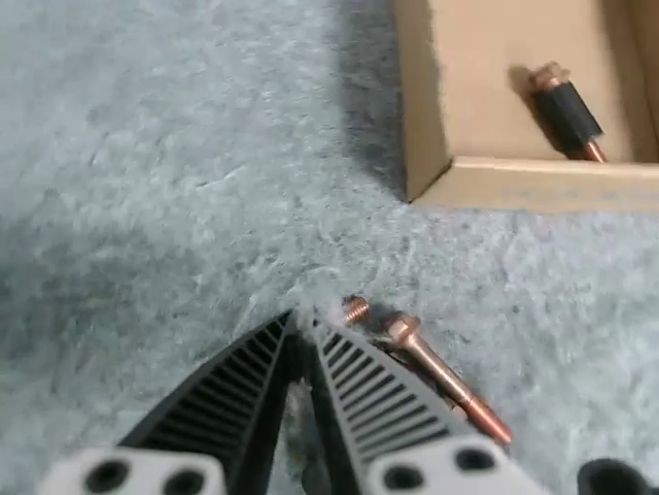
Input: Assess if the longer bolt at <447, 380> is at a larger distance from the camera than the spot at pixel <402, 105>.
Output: no
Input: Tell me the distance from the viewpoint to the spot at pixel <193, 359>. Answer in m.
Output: That's 0.191 meters.
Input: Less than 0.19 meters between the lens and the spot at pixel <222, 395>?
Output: yes
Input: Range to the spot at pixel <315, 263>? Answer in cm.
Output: Around 20.9 centimeters.
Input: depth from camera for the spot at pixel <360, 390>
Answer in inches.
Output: Maybe 3.8 inches.
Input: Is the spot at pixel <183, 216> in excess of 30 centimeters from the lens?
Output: no
